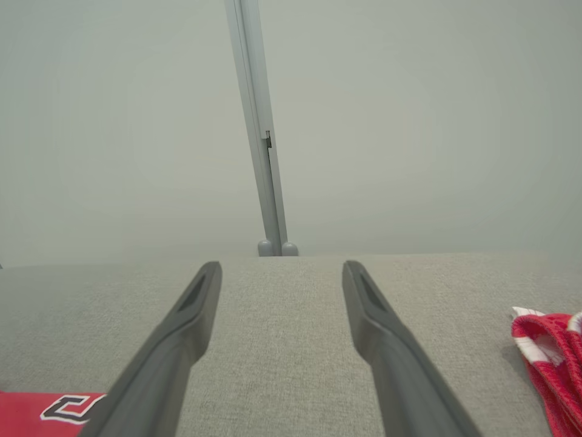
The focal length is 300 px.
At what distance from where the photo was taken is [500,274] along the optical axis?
1.104ft

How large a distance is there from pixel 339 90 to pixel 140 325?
0.532 meters

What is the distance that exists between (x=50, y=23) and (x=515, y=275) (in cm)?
97.2

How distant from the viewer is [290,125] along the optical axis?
0.640 meters

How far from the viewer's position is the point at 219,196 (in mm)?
745

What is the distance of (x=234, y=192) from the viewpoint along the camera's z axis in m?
0.735

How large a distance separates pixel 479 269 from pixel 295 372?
0.257 metres

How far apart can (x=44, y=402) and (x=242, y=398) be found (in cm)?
13.6

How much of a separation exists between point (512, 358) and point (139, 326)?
334mm

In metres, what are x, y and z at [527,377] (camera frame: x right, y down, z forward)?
(0.167, 0.113, 0.206)

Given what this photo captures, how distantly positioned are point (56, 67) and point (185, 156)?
0.357 m

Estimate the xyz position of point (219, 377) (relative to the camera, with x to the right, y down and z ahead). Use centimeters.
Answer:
(-5.7, 12.5, 22.4)

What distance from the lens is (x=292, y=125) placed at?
2.096 ft

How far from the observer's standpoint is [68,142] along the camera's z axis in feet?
2.449

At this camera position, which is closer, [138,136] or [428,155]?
[428,155]

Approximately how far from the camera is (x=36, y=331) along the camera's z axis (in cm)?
30.3

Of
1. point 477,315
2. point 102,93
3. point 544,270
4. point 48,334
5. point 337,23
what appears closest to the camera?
point 477,315

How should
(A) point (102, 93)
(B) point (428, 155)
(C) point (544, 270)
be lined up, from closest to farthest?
(C) point (544, 270), (B) point (428, 155), (A) point (102, 93)

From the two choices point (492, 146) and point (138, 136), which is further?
point (138, 136)

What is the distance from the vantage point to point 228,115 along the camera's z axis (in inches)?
26.24

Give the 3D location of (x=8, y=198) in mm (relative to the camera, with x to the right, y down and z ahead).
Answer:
(-856, -62, 845)

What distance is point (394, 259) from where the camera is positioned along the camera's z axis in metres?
0.395

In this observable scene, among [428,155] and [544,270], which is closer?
[544,270]
